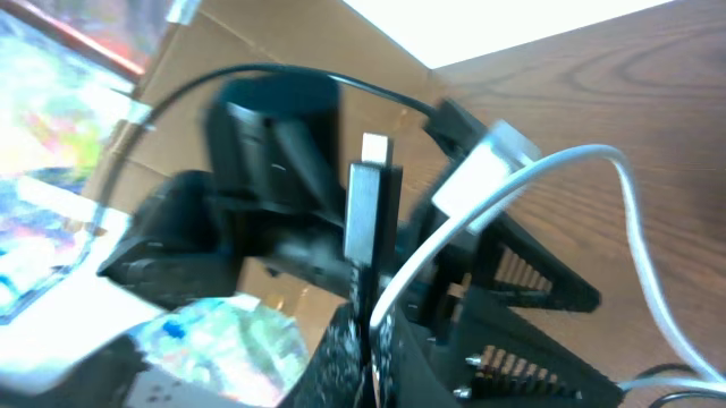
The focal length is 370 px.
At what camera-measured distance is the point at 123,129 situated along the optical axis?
2.761 ft

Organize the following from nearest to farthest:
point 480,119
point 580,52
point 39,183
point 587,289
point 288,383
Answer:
point 587,289, point 580,52, point 480,119, point 39,183, point 288,383

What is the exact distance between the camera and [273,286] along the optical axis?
105.1 centimetres

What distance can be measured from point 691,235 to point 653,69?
0.232m

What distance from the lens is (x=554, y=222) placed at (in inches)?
18.45

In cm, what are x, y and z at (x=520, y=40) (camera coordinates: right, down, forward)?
(31.3, -31.7, 71.4)

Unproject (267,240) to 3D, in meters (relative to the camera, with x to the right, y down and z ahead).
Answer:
(-0.056, 0.023, 0.222)

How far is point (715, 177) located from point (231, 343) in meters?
1.090

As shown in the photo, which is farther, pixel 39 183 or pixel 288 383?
pixel 288 383

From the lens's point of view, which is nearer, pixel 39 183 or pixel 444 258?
pixel 444 258

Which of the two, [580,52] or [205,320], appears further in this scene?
[205,320]

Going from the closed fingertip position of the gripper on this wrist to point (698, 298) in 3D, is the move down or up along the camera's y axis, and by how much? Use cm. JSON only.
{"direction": "down", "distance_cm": 4.8}

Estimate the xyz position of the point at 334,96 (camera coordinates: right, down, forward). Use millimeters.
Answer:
(-13, -52, 182)

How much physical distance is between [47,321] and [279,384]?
39.93 inches

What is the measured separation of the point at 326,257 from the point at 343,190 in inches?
1.54

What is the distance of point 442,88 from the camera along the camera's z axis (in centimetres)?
91.9

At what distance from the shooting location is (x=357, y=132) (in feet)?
3.353

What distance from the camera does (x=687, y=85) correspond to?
407 mm

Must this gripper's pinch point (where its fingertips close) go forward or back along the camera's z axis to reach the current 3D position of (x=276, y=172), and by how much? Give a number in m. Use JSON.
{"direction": "forward", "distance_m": 0.093}

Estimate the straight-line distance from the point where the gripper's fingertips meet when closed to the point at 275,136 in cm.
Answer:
11.1

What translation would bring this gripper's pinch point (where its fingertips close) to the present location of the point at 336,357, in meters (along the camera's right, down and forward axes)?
(-0.004, -0.005, -0.024)

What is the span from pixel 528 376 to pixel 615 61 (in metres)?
0.517

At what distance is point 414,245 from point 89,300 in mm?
198

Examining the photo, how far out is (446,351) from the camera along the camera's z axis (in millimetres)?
157

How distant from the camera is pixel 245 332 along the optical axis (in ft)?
3.483

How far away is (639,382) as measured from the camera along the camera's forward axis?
0.320 m

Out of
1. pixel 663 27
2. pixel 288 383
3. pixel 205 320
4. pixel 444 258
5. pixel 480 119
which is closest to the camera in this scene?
pixel 444 258
